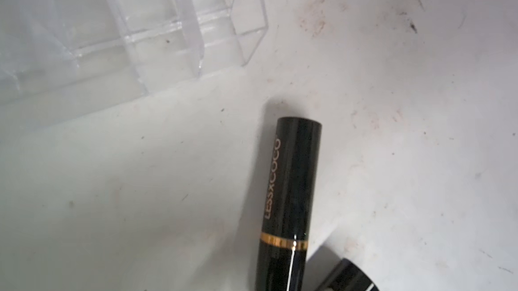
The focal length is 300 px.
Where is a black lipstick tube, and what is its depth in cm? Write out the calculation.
Position in the image: (284, 238)
Opposite edges: (262, 219), (308, 225)
Apparent size = sqrt((308 - 262)^2 + (225 - 219)^2) = 46 px
Physical size ≈ 1.9 cm
Depth = focal length * physical size / apparent size = 300 * 1.9 / 46 = 12.4 cm
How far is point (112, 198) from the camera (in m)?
0.128
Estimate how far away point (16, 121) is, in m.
0.124
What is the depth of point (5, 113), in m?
0.123
